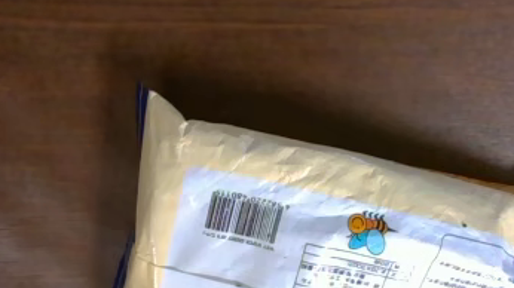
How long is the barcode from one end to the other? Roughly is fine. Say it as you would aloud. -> Twenty-four millimetres.
